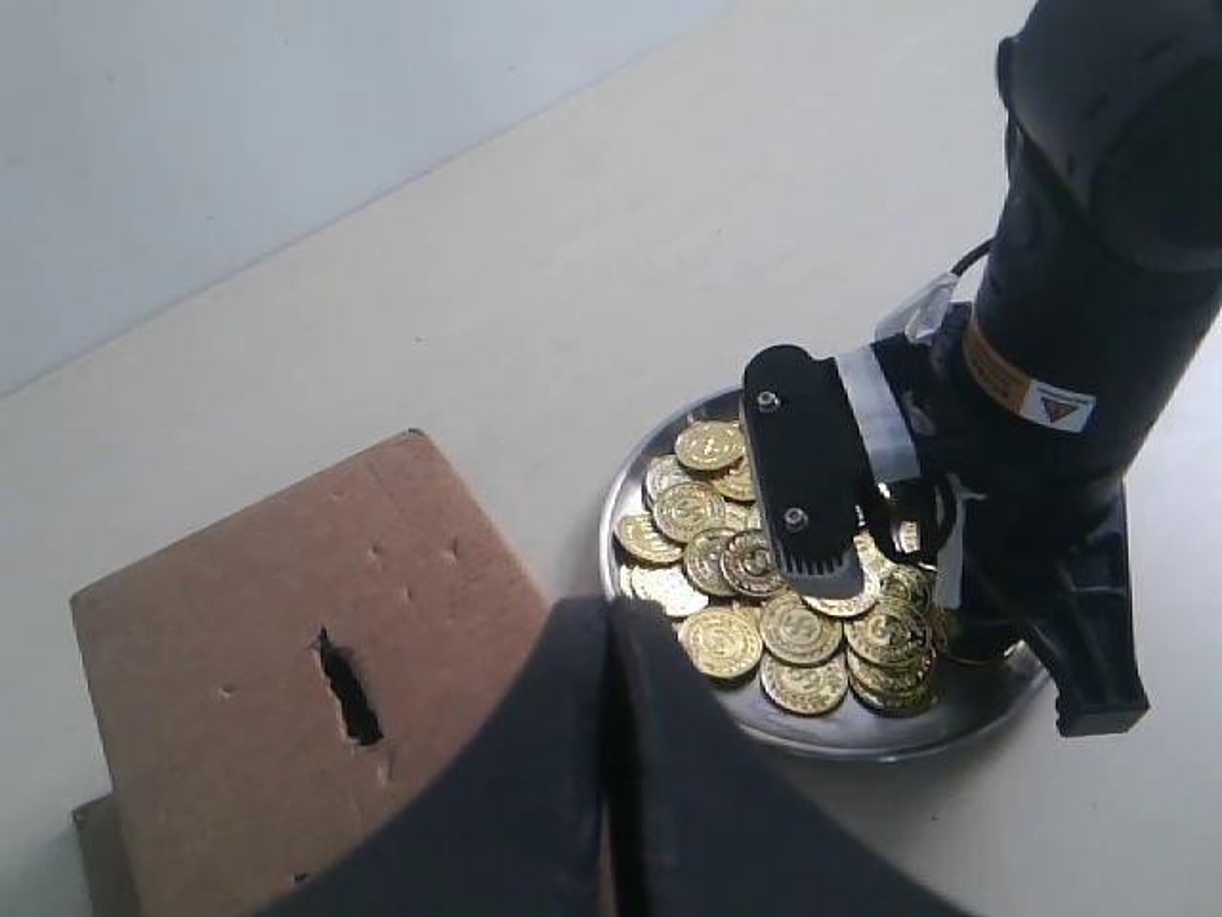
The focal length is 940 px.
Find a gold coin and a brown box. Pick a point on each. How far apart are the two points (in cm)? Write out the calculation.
Gold coin: pixel (722, 644), depth: about 39.2 cm
Brown box: pixel (249, 788), depth: about 26.4 cm
Gap across the image: about 14.8 cm
Depth gap = 39.2 - 26.4 = 12.8 cm
Total distance = sqrt(gap across the image^2 + depth gap^2) = sqrt(14.8^2 + 12.8^2) = 19.6 cm
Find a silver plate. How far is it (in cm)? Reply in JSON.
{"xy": [982, 698], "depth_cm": 36.5}
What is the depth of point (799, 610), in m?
0.401
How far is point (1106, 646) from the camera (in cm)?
29.2
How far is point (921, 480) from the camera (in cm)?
31.1
